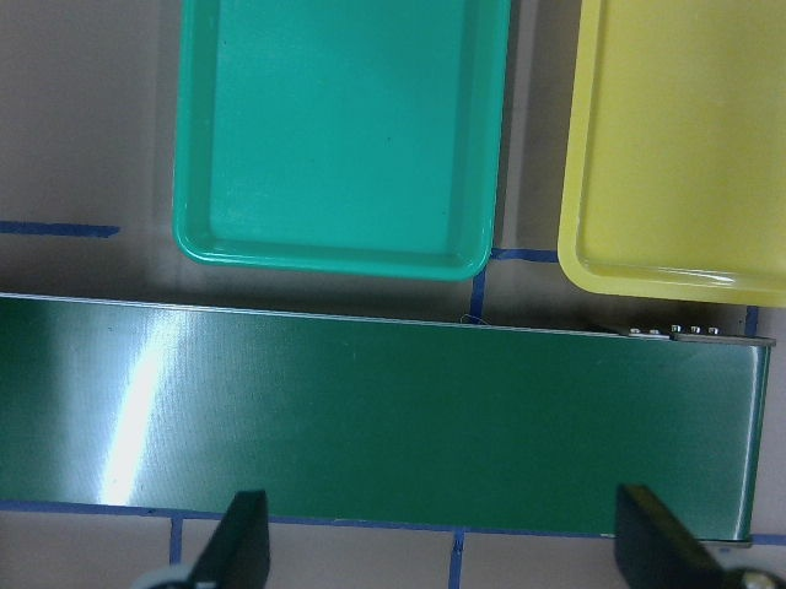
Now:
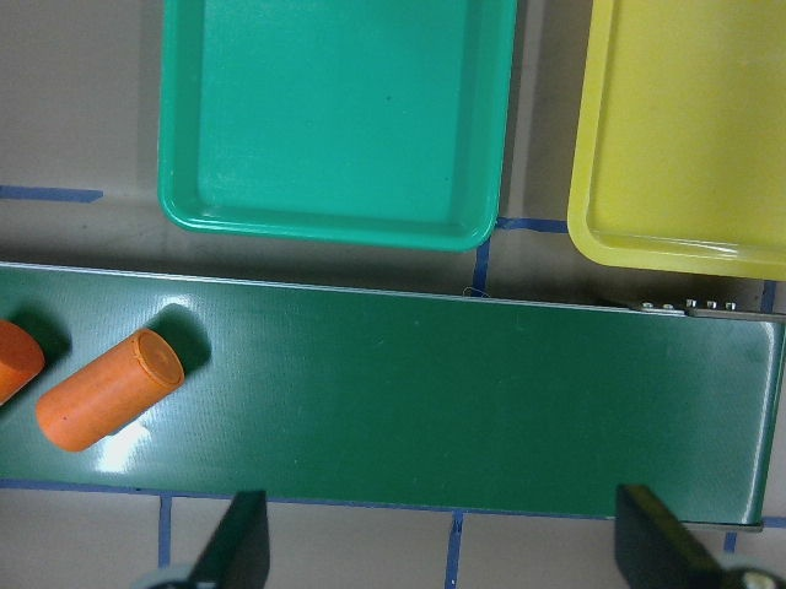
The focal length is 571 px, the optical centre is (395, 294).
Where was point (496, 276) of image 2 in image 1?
[492, 304]
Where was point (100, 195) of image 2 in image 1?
[117, 231]
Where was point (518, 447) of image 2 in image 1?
[514, 467]
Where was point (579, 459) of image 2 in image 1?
[572, 478]
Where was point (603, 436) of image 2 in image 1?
[595, 456]
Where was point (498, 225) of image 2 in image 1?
[492, 255]
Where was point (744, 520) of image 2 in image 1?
[735, 536]
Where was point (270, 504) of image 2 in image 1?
[273, 522]
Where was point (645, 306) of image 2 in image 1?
[632, 331]
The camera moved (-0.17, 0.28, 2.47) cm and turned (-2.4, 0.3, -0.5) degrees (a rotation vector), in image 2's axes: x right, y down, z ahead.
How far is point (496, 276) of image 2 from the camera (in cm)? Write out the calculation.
In image 1: (492, 304)
Lens distortion: small
Corrected for the turn = (492, 304) rotated by (2.4, -0.3, 0.5) degrees = (489, 281)
Disparity in x = 489 − 496 = -7 px, too small to triangulate
Depth by eye ≈ 45.8 cm
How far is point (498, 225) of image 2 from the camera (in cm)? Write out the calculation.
In image 1: (492, 255)
Lens distortion: small
Corrected for the turn = (492, 255) rotated by (2.4, -0.3, 0.5) degrees = (490, 232)
Disparity in x = 490 − 498 = -8 px, too small to triangulate
Depth by eye ≈ 45.2 cm
